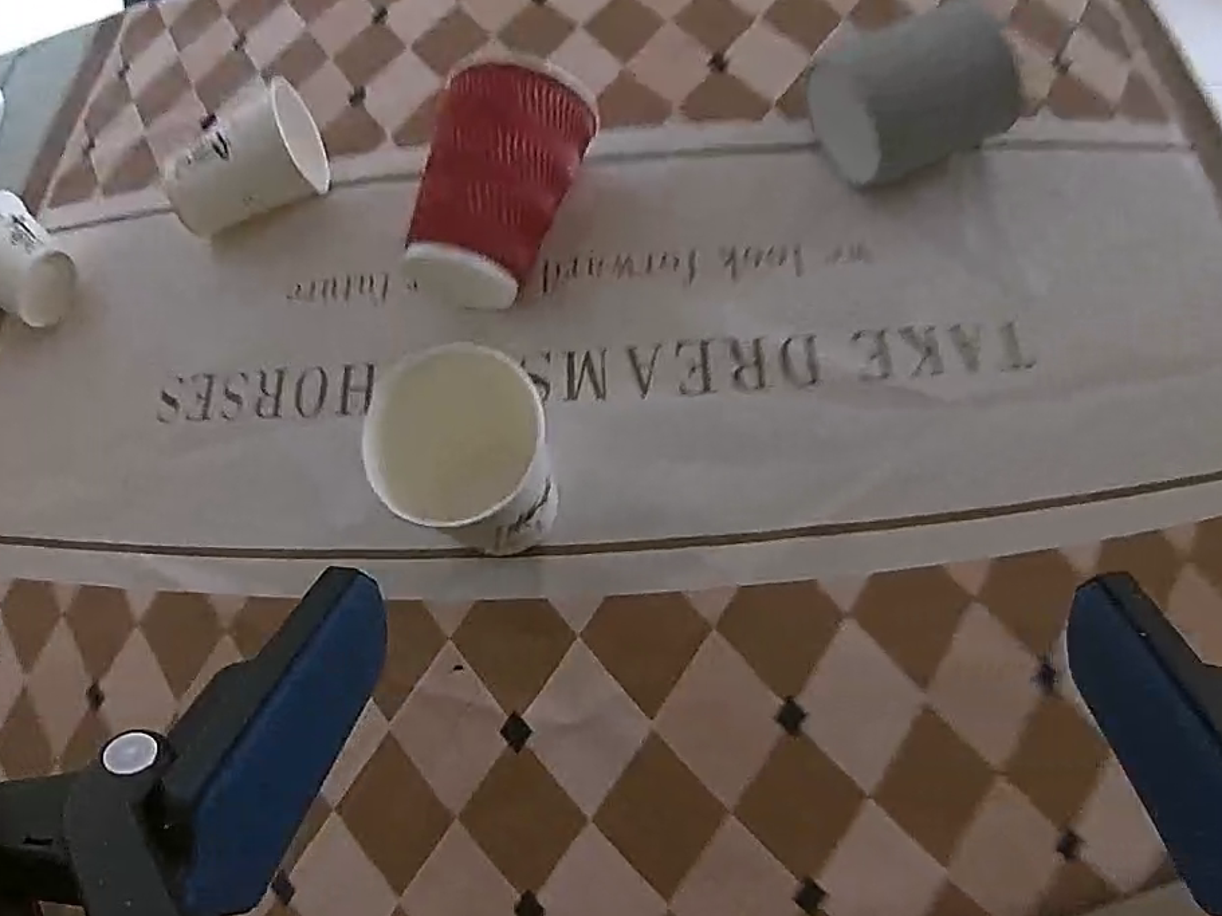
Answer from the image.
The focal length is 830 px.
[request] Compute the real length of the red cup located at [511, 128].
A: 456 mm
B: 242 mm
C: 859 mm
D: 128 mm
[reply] D
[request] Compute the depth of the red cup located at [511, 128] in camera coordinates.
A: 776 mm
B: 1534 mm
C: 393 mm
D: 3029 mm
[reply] C
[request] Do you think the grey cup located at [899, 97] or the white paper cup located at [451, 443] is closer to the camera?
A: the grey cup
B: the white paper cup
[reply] B
